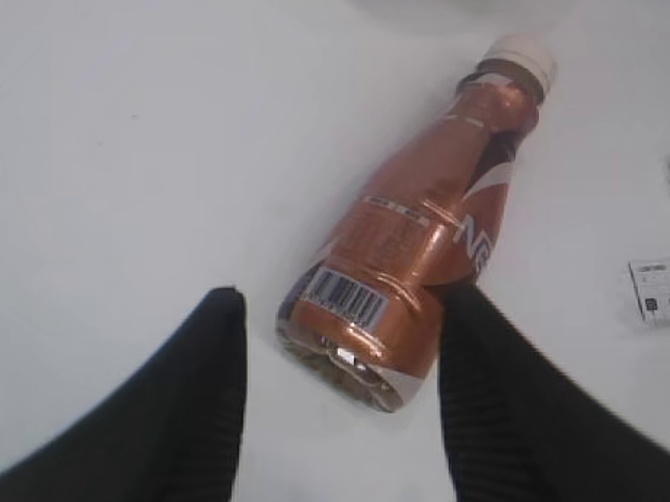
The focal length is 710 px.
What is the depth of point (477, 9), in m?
0.362
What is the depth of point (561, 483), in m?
0.067
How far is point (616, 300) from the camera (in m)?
0.314
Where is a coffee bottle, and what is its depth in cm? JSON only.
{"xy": [423, 243], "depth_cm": 24.9}
